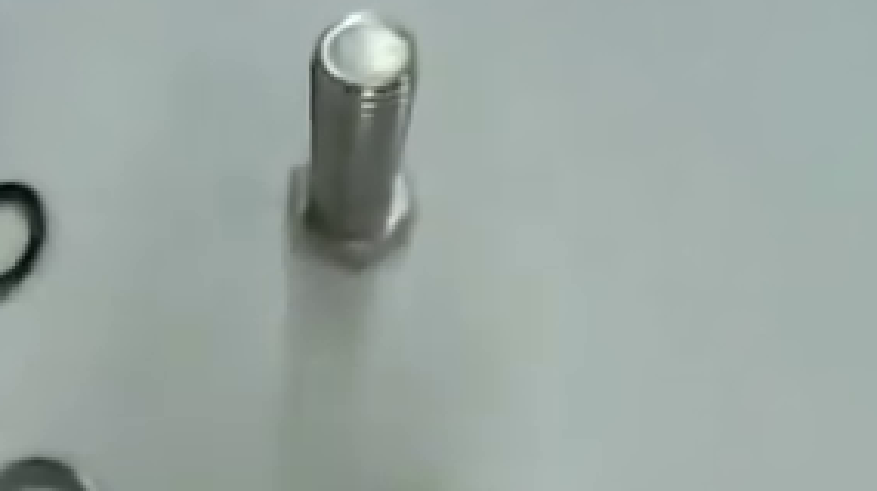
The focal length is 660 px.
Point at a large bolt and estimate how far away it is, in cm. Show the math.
Location: (362, 165)
Endpoints: (311, 128), (407, 131)
Apparent size = √((407 - 311)² + (131 - 128)²) = 96 px
Actual size ≈ 1.9 cm
Depth = focal length × actual size / apparent size = 660 × 1.9 / 96 = 13.1 cm
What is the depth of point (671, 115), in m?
0.193
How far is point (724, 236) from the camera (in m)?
0.180
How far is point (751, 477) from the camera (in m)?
0.155
